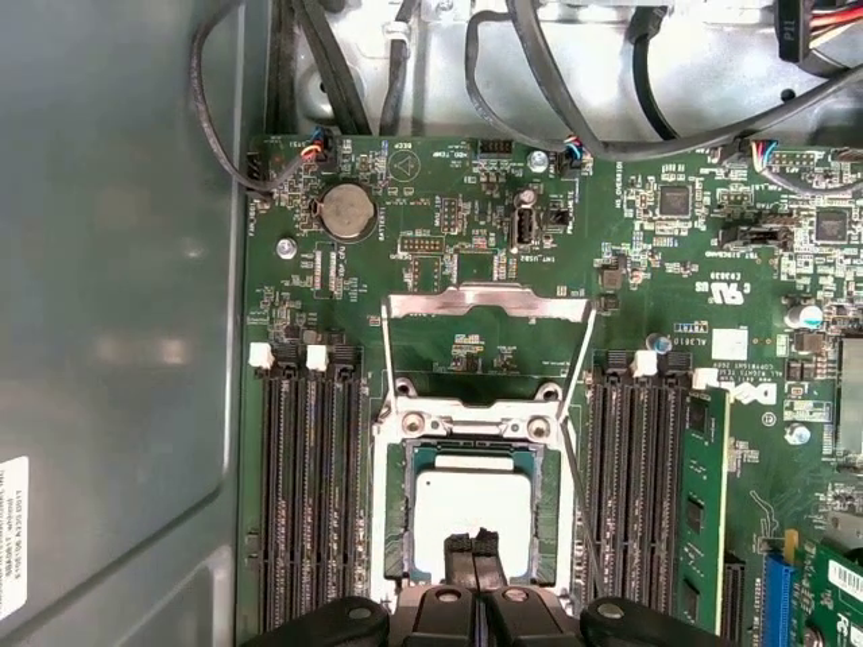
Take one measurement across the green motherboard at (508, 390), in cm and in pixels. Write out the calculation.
Actual span ≈ 22.7 cm
Endpoints: (241, 388), (848, 394)
Span in the image = sqrt((848 - 241)^2 + (394 - 388)^2) = 607 px
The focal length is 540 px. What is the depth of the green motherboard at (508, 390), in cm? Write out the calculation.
Distance = focal length * actual span / span in the image = 540 * 22.7 / 607 = 20.2 cm
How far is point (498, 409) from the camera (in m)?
0.191
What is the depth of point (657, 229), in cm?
20.0
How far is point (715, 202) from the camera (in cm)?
19.9
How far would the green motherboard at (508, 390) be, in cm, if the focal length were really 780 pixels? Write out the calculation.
Distance = focal length * actual span / span in the image = 780 * 22.7 / 607 = 29.2 cm
